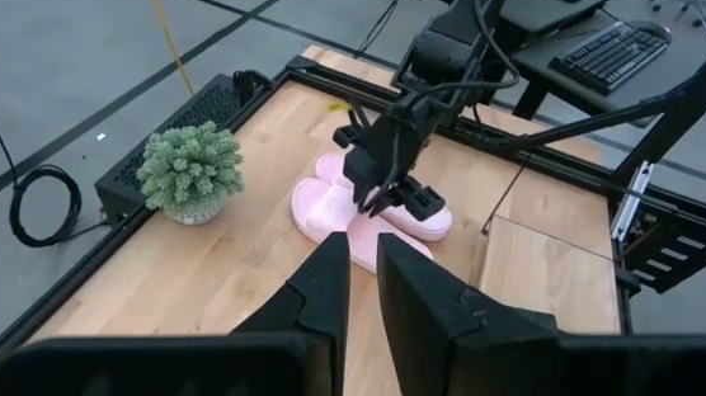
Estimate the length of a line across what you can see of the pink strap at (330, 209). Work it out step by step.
True size ~ 6.1 cm
Endpoints: (318, 201), (349, 224)
Size in pixels = sqrt((349 - 318)**2 + (224 - 201)**2) = 39 px
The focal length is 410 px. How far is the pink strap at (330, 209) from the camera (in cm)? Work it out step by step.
Distance from the camera = focal length * true size / size in pixels = 410 * 6.1 / 39 = 64.1 cm
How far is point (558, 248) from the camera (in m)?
0.654
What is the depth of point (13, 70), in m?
2.186
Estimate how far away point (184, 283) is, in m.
0.570
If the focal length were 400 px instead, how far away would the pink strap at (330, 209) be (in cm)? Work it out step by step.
Distance from the camera = focal length * true size / size in pixels = 400 * 6.1 / 39 = 62.6 cm
